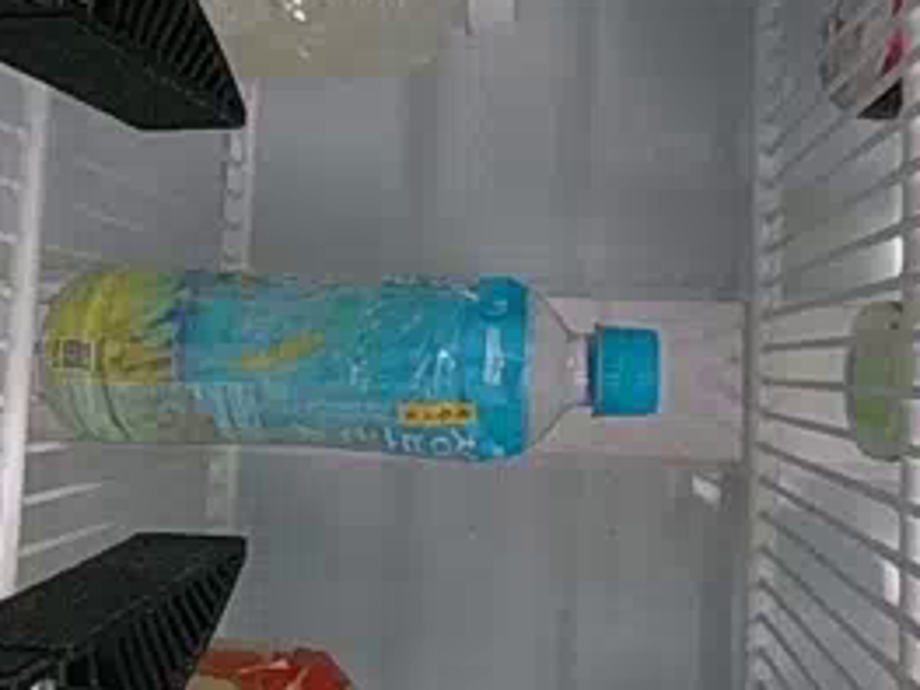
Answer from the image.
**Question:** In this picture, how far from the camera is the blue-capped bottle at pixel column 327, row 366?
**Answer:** Maybe 23.9 centimetres.

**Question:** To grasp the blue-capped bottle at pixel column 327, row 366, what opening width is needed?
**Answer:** Best guess: 5.4 centimetres.

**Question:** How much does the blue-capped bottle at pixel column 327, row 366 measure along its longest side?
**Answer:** around 20.2 centimetres

